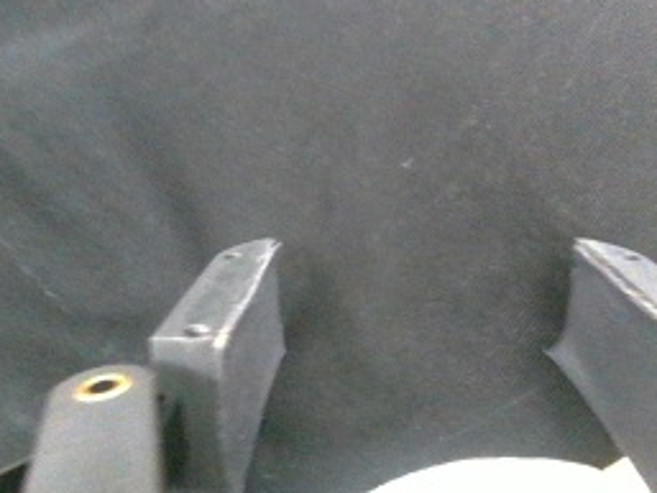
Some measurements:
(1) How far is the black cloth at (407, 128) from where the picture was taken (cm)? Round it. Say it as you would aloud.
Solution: Fourteen centimetres.
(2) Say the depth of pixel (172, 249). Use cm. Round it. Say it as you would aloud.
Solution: Thirteen centimetres.
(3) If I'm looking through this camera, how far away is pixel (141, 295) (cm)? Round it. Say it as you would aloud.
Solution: Thirteen centimetres.
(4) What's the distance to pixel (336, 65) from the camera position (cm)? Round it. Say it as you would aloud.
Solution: Fifteen centimetres.
